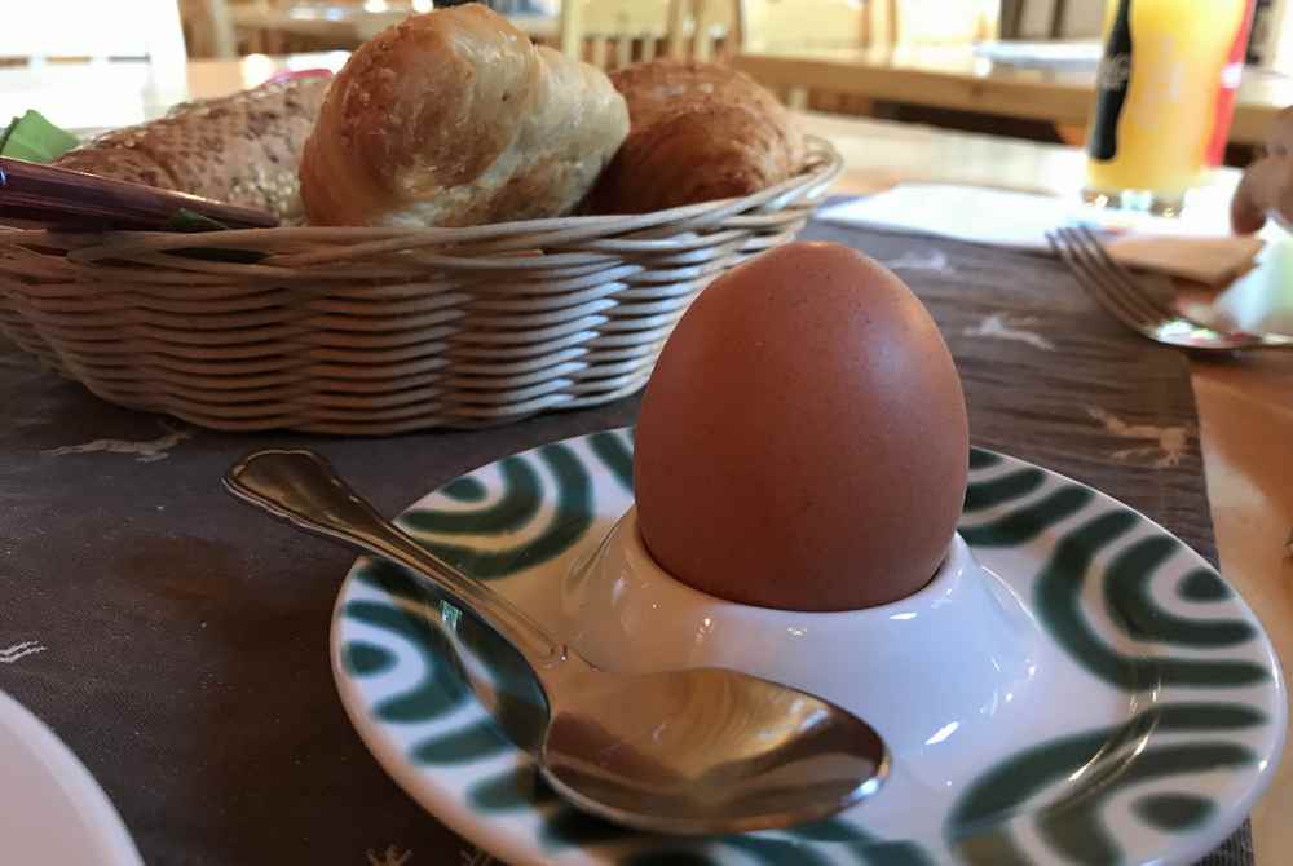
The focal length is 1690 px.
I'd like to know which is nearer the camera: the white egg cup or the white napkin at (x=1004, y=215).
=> white egg cup
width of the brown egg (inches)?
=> 1.9
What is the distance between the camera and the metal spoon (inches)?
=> 9.0
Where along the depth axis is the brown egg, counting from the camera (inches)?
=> 9.5
